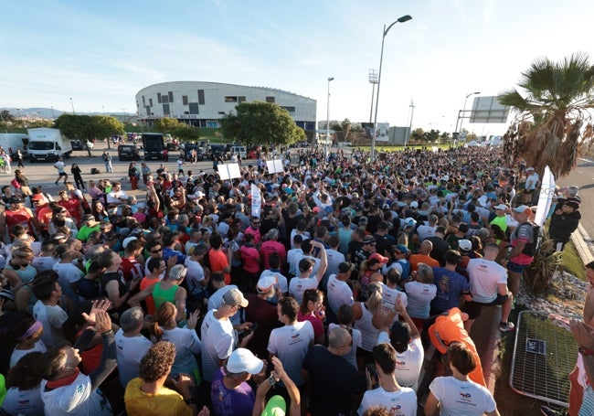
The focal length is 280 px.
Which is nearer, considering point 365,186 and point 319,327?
point 319,327

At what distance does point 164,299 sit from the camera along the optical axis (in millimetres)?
3580

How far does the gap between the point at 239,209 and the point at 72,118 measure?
130ft

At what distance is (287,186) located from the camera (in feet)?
36.8

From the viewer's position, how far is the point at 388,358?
2.25m

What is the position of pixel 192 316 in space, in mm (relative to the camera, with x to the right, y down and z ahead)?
(-1209, 1257, 3268)

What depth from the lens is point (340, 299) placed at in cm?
405

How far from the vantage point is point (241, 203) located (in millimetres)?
8406

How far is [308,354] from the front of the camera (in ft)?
9.30

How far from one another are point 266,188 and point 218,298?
823cm

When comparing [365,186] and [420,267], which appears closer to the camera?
[420,267]

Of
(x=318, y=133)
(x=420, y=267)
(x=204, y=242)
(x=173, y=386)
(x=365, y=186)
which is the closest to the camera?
(x=173, y=386)

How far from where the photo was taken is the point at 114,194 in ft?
29.0

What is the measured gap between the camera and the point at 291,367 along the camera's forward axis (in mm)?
3096

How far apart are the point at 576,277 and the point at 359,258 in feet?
21.3

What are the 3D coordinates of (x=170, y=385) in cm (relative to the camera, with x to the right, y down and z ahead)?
(-120, 168, 268)

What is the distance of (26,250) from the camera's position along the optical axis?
13.5 ft

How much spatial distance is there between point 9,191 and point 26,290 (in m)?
7.18

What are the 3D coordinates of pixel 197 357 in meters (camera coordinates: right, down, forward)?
(-1.44, 2.17, 4.12)

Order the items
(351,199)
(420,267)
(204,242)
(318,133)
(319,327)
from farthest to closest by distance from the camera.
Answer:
(318,133)
(351,199)
(204,242)
(420,267)
(319,327)

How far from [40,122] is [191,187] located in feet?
204

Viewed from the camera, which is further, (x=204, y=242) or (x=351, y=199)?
(x=351, y=199)

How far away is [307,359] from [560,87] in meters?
13.3
